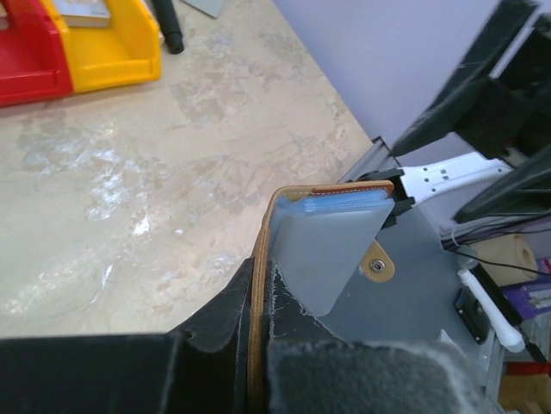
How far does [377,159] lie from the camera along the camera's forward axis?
0.776 m

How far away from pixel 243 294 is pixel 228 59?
591 millimetres

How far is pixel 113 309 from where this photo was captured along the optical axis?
1.210 ft

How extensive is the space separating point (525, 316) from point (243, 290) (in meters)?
0.975

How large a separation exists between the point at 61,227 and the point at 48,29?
209 millimetres

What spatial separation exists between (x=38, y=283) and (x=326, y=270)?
31.9cm

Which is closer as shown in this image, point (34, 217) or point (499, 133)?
point (499, 133)

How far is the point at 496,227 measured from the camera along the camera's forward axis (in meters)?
0.742

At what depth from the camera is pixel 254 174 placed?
1.806 feet

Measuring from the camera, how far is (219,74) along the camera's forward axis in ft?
1.902

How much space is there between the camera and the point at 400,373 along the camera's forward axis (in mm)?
31

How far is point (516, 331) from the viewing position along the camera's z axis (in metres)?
0.785

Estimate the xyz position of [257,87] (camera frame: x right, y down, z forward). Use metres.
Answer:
(-0.043, -0.228, 0.626)

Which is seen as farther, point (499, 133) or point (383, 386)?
point (499, 133)

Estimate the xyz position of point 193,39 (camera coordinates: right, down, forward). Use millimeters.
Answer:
(-151, -292, 571)

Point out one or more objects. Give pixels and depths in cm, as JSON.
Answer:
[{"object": "card holder", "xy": [331, 236], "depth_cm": 15.7}]

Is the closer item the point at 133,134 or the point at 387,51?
the point at 133,134

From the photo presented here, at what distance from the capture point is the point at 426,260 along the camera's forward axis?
74.6cm
